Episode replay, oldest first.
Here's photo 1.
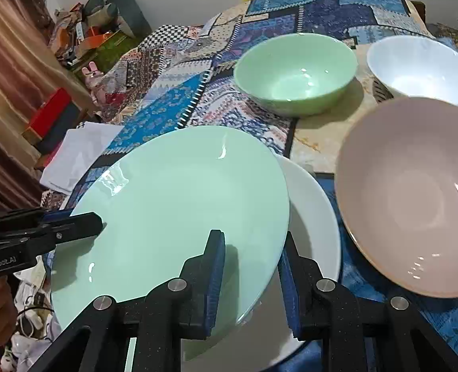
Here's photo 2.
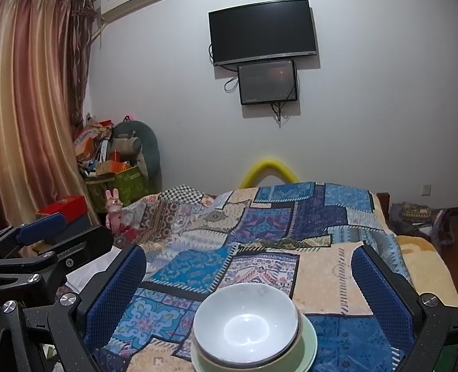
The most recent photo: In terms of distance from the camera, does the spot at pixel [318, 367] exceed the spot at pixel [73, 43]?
no
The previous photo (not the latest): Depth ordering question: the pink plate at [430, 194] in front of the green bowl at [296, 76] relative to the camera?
yes
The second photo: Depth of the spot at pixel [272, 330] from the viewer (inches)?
about 12.8 inches
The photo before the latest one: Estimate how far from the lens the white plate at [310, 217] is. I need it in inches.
about 6.7 inches
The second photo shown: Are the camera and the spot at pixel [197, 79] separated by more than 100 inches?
no
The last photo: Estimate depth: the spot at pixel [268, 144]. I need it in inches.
about 70.1 inches
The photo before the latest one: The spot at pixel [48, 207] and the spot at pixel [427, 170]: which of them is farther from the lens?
the spot at pixel [48, 207]
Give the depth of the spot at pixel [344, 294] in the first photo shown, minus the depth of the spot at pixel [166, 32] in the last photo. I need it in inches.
-64.6 inches
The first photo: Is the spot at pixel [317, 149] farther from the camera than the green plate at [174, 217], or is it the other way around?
the spot at pixel [317, 149]
